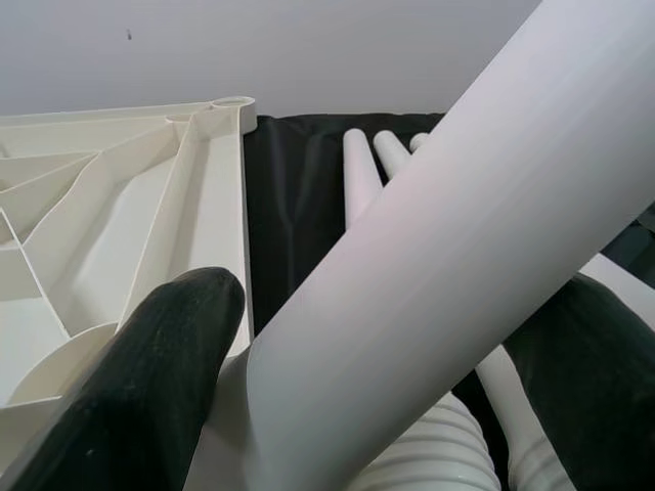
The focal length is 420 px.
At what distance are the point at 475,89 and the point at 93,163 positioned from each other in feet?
0.814

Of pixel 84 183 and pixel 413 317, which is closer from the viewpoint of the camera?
pixel 413 317

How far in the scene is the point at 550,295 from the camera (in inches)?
2.73

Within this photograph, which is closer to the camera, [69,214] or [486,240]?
[486,240]

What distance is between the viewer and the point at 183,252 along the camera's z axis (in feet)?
0.655

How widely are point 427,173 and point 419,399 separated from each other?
0.038 meters

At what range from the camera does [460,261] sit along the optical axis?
0.210 ft

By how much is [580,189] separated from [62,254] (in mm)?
216

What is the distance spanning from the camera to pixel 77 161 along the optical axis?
245 millimetres

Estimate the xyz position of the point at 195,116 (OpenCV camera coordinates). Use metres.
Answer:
(-0.109, -0.101, 0.338)

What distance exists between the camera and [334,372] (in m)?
0.068

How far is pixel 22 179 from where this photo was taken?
0.244 m

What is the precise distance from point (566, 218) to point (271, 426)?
0.194ft

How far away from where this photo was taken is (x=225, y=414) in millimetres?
77

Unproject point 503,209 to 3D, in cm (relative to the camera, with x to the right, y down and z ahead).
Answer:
(2.6, -0.4, 6.2)

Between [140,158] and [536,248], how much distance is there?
29.2 cm

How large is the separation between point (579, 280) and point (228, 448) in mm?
69

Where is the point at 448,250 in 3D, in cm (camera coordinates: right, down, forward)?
(1.9, 0.2, 6.4)

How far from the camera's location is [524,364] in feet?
0.248

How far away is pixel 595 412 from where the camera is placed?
0.205 feet
